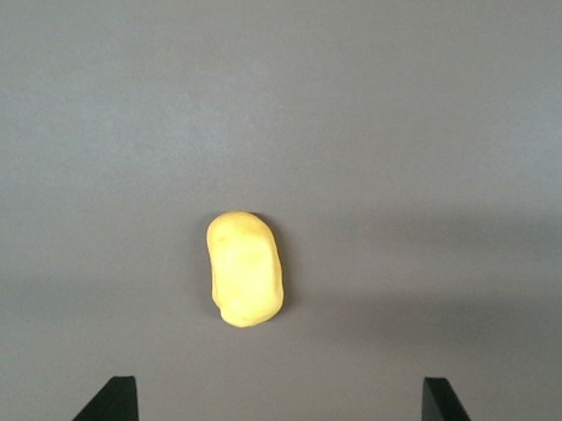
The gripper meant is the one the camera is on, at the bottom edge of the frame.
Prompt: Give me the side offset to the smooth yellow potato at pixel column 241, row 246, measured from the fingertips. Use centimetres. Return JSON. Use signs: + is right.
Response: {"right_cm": -4.2}

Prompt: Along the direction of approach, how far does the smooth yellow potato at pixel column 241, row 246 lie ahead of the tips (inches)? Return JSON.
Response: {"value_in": 8.0}

